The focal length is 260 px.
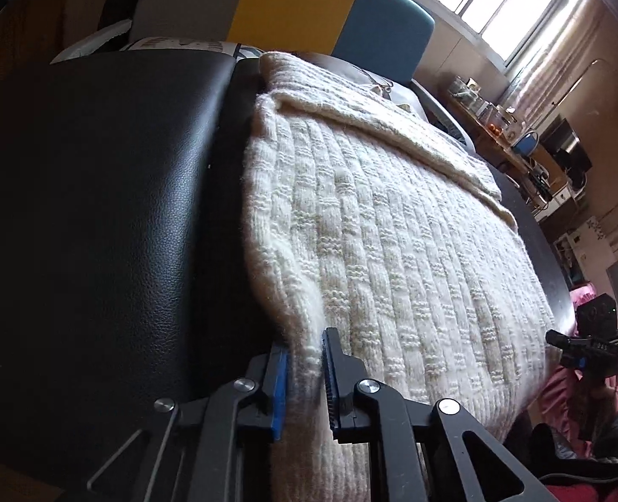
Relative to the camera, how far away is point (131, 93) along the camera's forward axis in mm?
212

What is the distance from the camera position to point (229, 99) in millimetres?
256

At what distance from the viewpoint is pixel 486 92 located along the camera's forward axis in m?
1.184

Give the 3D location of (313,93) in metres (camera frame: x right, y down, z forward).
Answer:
(0.005, -0.168, 0.243)

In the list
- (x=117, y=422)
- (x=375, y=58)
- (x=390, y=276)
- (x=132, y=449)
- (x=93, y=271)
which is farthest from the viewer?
(x=375, y=58)

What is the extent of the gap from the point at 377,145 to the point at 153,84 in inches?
11.02

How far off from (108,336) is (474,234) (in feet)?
1.086

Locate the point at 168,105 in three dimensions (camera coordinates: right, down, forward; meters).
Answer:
(-0.145, -0.155, 0.216)

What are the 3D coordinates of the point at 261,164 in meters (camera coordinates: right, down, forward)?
(-0.031, -0.058, 0.167)

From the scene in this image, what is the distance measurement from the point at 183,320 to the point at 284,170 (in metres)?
0.116

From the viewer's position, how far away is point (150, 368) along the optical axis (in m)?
0.102

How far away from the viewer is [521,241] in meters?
0.329

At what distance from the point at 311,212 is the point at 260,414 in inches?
4.91

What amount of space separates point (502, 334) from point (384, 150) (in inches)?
8.44

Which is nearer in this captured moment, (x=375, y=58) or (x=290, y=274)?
(x=290, y=274)

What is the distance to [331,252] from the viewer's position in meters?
0.154

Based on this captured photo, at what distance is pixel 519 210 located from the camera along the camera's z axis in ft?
1.700

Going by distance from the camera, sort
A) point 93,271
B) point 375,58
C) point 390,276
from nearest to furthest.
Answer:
point 93,271
point 390,276
point 375,58

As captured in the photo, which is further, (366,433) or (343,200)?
(343,200)

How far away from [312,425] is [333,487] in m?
0.031

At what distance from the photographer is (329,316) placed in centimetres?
13.0

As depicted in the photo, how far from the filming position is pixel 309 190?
0.175 metres

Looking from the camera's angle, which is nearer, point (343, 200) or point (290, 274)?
point (290, 274)
